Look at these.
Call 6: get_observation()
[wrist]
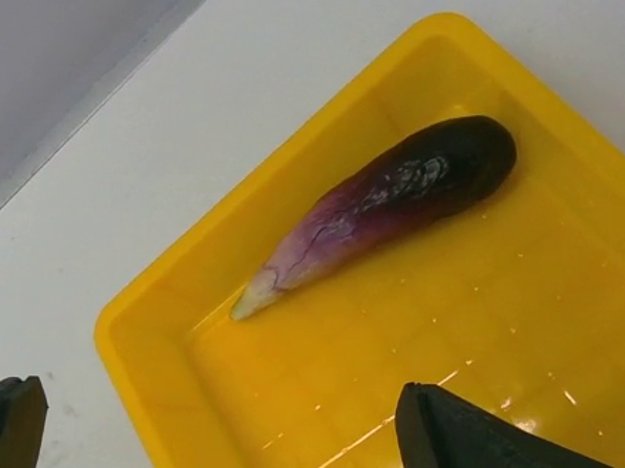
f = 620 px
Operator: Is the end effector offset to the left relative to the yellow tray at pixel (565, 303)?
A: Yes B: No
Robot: A: Yes
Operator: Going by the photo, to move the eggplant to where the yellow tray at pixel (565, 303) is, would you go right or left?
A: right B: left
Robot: A: right
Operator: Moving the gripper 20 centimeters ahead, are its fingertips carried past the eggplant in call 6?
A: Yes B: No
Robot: A: Yes
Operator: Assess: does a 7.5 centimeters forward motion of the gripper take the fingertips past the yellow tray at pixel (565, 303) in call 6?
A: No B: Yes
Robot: A: No
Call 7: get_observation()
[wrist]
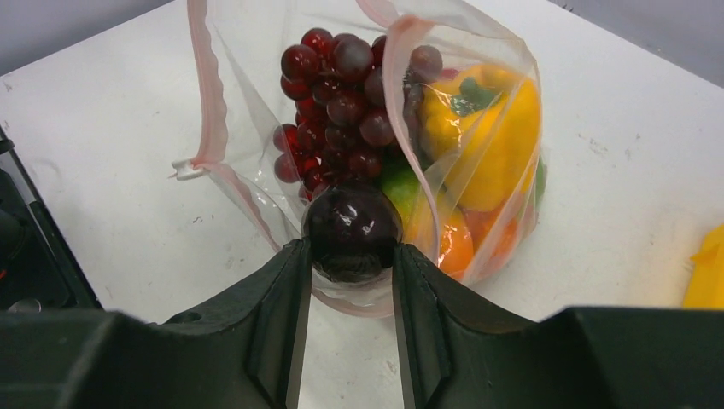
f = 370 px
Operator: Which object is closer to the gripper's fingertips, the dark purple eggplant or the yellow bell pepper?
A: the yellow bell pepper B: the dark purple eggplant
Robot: B: the dark purple eggplant
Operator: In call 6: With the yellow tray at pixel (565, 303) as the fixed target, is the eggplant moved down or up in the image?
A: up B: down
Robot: B: down
